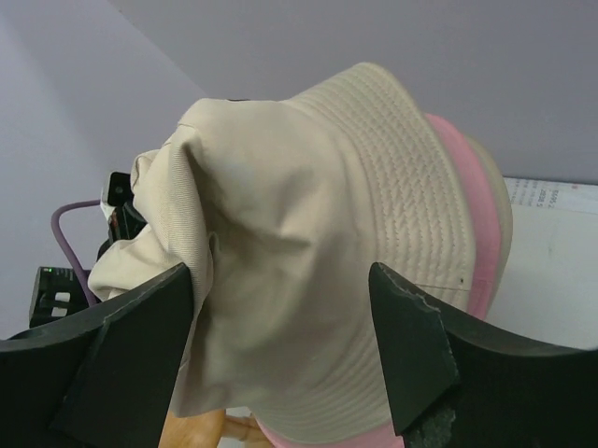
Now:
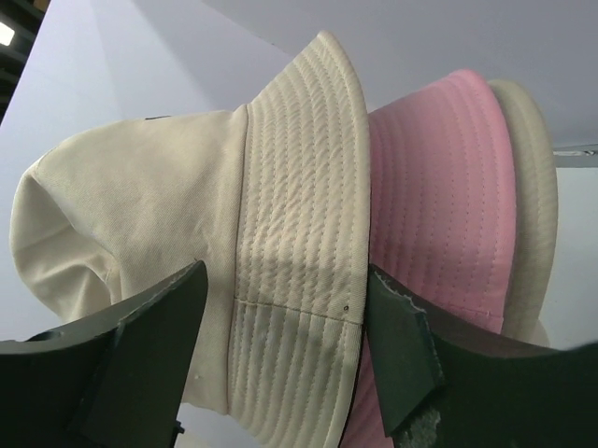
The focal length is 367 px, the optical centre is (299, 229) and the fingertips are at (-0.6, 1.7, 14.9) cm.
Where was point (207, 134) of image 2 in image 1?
[318, 131]
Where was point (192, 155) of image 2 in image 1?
[327, 150]
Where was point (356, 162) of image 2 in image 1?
[450, 176]
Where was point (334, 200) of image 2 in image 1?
[441, 203]
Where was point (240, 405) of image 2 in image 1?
[332, 382]
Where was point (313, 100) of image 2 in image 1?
[390, 121]
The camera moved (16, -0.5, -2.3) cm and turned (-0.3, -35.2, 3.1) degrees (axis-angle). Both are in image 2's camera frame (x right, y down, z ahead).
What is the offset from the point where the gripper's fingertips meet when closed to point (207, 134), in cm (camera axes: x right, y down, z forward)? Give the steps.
In image 1: (318, 131)
Lens distortion: small
With the camera's turn undone = (318, 131) rotated by (0.3, 35.2, -3.1) degrees = (580, 94)
Disparity in x = 580 - 207 = 373 px
Pixels from centre = 580 - 299 = 281 px
Depth = (focal length × move right - pixels from centre × move ahead) / disparity = (367 × 16 - 281 × (-2.3)) / 373 = (5872 - (-646.3)) / 373 = 6518.3 / 373 = 17.5 cm
Right of the camera = (x - centre x) × depth / focal length = (207 - 299) × 17.5 / 367 = -4.4 cm
Down from the camera = (y - centre y) × depth / focal length = (134 - 229) × 17.5 / 367 = -4.5 cm
Offset = (right, down, depth) - fingertips = (-4.4, -4.5, 17.5) - (-0.6, 1.7, 14.9) = (-3.8, -6.2, 2.6) cm
Would the fingertips close on that exact spot? no
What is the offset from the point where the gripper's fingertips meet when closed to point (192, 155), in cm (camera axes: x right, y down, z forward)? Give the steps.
In image 1: (327, 150)
Lens distortion: small
With the camera's turn undone = (327, 150) rotated by (0.3, 35.2, -3.1) degrees = (596, 116)
Disparity in x = 596 - 192 = 404 px
Pixels from centre = 596 - 299 = 297 px
Depth = (focal length × move right - pixels from centre × move ahead) / disparity = (367 × 16 - 297 × (-2.3)) / 404 = (5872 - (-683.1)) / 404 = 6555.1 / 404 = 16.2 cm
Right of the camera = (x - centre x) × depth / focal length = (192 - 299) × 16.2 / 367 = -4.7 cm
Down from the camera = (y - centre y) × depth / focal length = (155 - 229) × 16.2 / 367 = -3.3 cm
Offset = (right, down, depth) - fingertips = (-4.7, -3.3, 16.2) - (-0.6, 1.7, 14.9) = (-4.1, -5.0, 1.3) cm
Would the fingertips close on that exact spot? no
